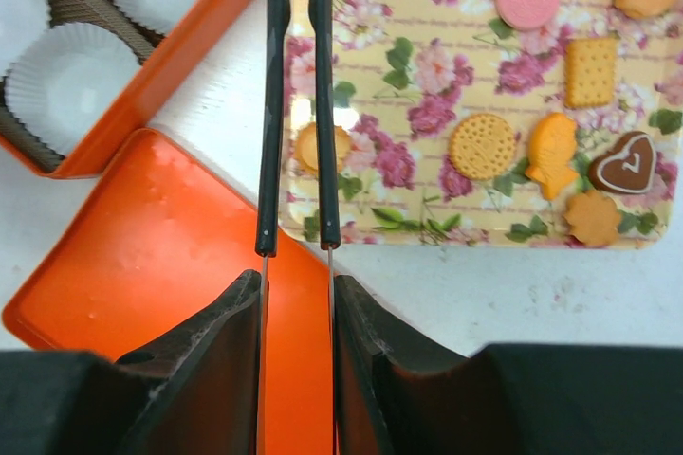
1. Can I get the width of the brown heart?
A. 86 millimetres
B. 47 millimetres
B.
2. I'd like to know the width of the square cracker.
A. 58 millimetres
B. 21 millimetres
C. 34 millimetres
C.
